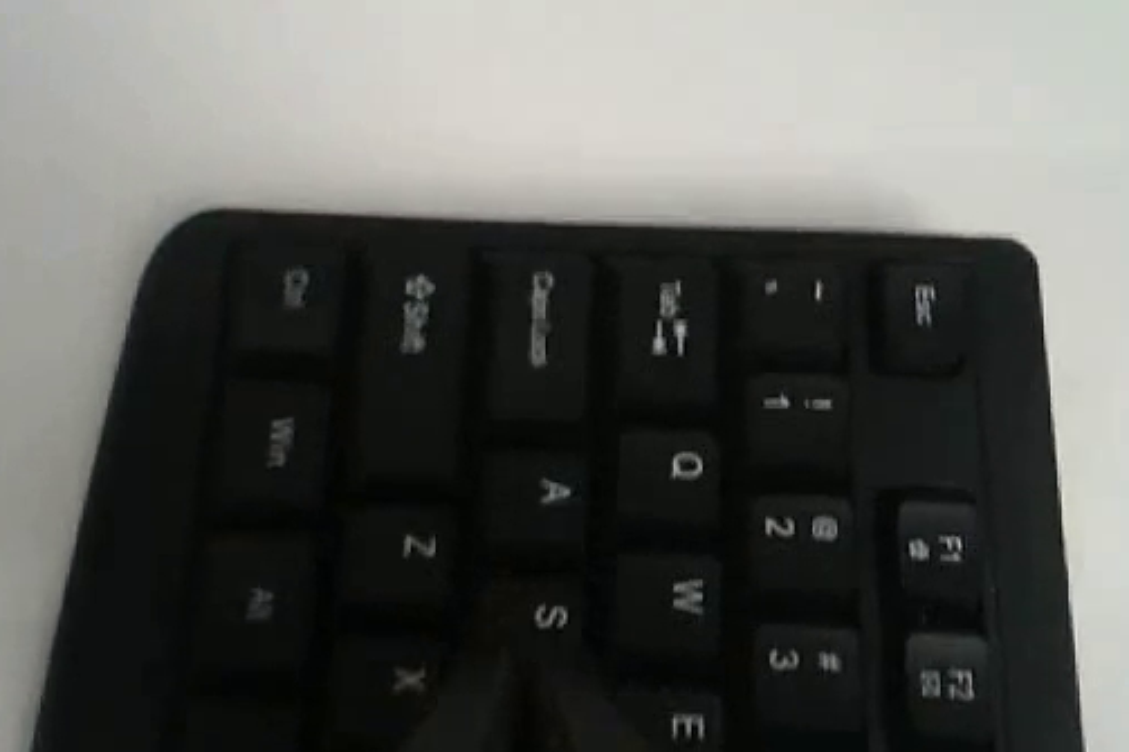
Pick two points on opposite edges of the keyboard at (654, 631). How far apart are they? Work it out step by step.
True span ≈ 14.2 cm
Edge pixels: (58, 633), (1068, 631)
Span in pixels = sqrt((1068 - 58)^2 + (633 - 631)^2) = 1010 px
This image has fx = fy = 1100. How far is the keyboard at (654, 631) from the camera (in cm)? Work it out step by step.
Distance = focal length * true span / span in pixels = 1100 * 14.2 / 1010 = 15.5 cm
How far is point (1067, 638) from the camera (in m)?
0.155
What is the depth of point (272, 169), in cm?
19.3
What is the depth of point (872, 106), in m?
0.201
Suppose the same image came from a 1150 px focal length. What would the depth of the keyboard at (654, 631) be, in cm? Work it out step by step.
Distance = focal length * true span / span in pixels = 1150 * 14.2 / 1010 = 16.2 cm
